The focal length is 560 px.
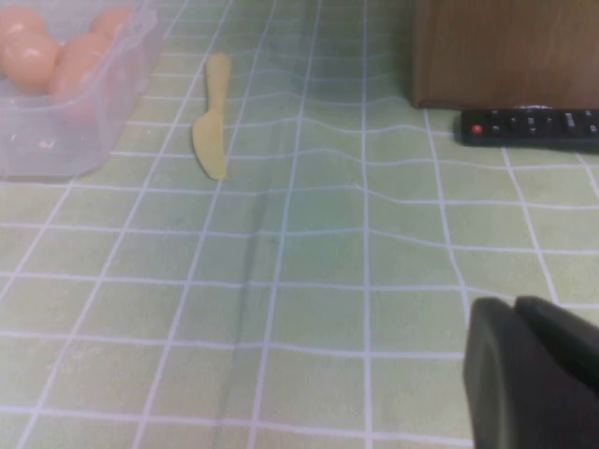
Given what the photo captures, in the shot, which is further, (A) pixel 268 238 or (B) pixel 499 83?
(B) pixel 499 83

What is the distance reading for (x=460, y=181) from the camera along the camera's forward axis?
0.353 metres

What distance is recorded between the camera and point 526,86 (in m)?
0.393

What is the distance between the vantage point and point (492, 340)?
3.87 inches

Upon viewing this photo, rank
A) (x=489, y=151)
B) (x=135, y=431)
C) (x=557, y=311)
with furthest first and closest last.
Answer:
(x=489, y=151), (x=135, y=431), (x=557, y=311)

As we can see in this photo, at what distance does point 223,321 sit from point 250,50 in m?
0.305

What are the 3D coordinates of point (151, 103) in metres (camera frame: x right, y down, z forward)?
(-0.109, -0.099, 0.440)

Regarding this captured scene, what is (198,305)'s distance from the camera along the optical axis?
0.287 metres

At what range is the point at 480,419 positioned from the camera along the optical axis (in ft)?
0.350

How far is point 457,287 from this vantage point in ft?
0.942

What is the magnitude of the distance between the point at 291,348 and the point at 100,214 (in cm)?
15.4

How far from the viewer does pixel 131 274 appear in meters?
0.305

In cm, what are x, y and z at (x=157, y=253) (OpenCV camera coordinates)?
(-7.5, 1.2, 31.6)

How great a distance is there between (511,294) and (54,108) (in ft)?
0.888

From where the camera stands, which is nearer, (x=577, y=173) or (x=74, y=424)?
(x=74, y=424)

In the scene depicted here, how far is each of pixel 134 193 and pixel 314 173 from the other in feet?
0.375

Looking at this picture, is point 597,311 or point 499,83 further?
point 499,83

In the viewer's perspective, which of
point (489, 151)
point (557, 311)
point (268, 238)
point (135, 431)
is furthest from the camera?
point (489, 151)

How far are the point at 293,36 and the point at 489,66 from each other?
8.04 inches

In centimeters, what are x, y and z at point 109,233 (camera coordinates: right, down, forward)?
(-10.6, 0.1, 33.0)

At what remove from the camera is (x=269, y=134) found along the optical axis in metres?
0.402

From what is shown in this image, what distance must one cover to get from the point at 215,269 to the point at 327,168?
109mm

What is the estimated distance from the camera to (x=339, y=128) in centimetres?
40.4
